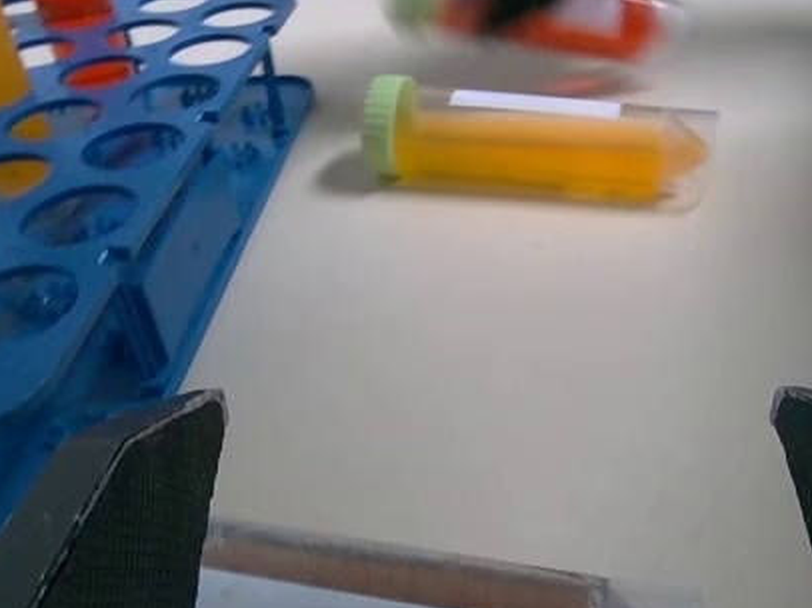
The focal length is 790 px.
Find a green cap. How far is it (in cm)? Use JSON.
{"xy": [395, 95], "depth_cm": 26.8}
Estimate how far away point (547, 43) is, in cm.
31.7
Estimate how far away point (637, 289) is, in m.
0.229
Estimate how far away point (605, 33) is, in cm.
31.2
